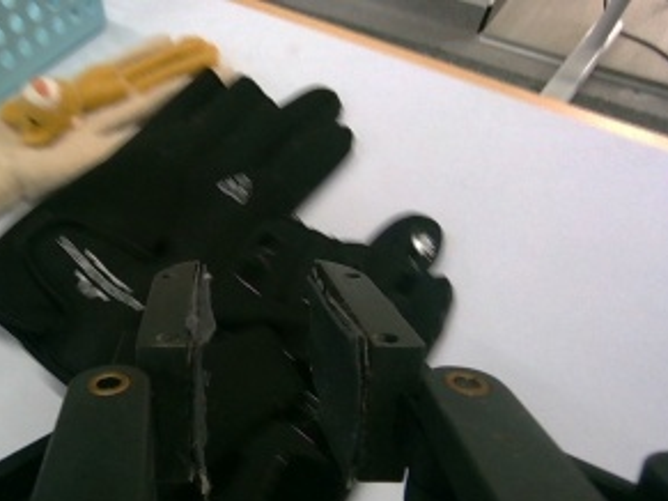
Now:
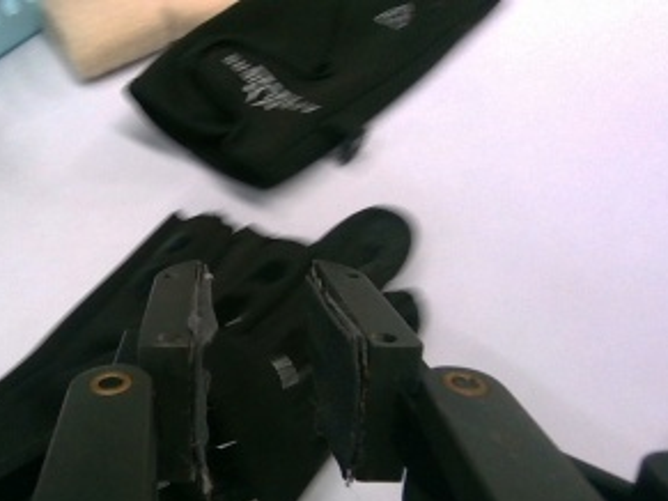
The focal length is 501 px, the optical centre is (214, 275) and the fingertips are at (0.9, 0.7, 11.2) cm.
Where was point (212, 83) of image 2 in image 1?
[44, 271]
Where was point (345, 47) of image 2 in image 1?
[190, 219]
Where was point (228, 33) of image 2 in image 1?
[65, 212]
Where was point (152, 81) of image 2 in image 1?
out of view
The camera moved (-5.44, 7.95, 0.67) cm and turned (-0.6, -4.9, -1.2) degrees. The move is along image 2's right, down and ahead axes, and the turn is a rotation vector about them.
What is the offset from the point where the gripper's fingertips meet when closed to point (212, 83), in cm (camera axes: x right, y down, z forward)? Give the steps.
In image 1: (44, 271)
Lens distortion: small
Without the rotation = (44, 271) rotated by (0.6, 4.9, 1.2) degrees = (91, 263)
Disparity in y = 263 - 83 = 180 px
Pixels from centre = 263 - 275 = -12 px
Depth = (focal length * move down - pixels from centre * move ahead) / disparity = (501 * 7.95 - (-12) * 0.67) / 180 = (3982.95 - (-8.04)) / 180 = 3990.99 / 180 = 22.2 cm
Right of the camera = (x - centre x) * depth / focal length = (212 - 214) * 22.2 / 501 = -0.1 cm
Down from the camera = (y - centre y) * depth / focal length = (83 - 275) * 22.2 / 501 = -8.5 cm
Offset = (right, down, depth) - fingertips = (-0.1, -8.5, 22.2) - (0.9, 0.7, 11.2) = (-1.0, -9.2, 11.0) cm
Would closing now pinch that exact spot? no
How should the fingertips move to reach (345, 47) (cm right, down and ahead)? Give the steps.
In image 1: (190, 219)
Lens distortion: small
Without the rotation = (190, 219) rotated by (0.6, 4.9, 1.2) degrees = (234, 214)
Disparity in y = 214 - 47 = 167 px
Pixels from centre = 214 - 275 = -61 px
Depth = (focal length * move down - pixels from centre * move ahead) / disparity = (501 * 7.95 - (-61) * 0.67) / 167 = (3982.95 - (-40.87)) / 167 = 4023.82 / 167 = 24.1 cm
Right of the camera = (x - centre x) * depth / focal length = (345 - 214) * 24.1 / 501 = 6.3 cm
Down from the camera = (y - centre y) * depth / focal length = (47 - 275) * 24.1 / 501 = -11.0 cm
Offset = (right, down, depth) - fingertips = (6.3, -11.0, 24.1) - (0.9, 0.7, 11.2) = (5.4, -11.7, 12.9) cm
Would closing now pinch that exact spot? no
